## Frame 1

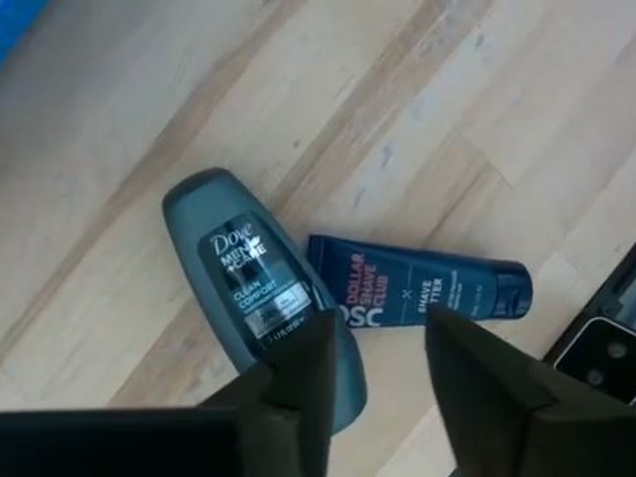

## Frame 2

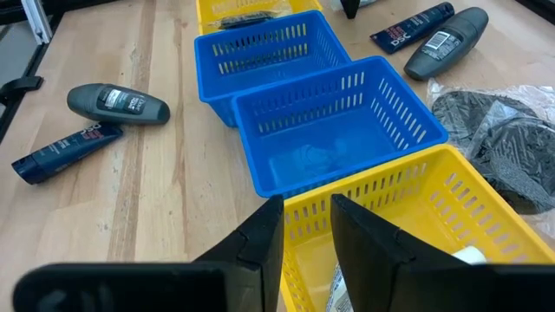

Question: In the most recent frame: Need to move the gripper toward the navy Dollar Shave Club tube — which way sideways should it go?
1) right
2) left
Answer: 2)

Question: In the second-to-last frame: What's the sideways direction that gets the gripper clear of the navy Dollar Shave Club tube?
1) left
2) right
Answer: 1)

